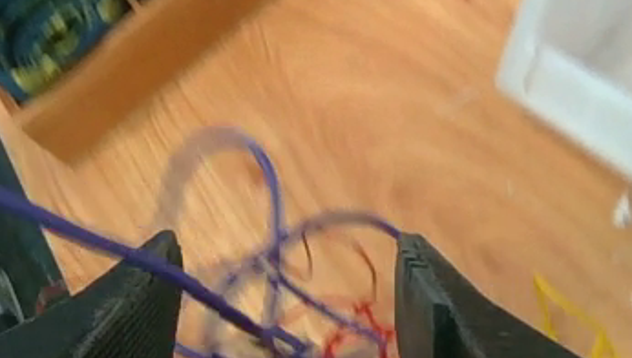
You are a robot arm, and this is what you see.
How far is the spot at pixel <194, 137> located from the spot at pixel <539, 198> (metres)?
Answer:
Just about 0.187 m.
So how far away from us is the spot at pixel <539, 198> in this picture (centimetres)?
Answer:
Close to 33.8 cm.
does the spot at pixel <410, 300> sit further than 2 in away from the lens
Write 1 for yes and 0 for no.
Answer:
1
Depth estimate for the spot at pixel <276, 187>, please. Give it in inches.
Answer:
It's 15.4 in away.
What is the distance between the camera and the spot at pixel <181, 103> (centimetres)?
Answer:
About 44.0 cm.
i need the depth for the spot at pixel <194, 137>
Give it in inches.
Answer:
The camera is 16.7 in from the spot at pixel <194, 137>.
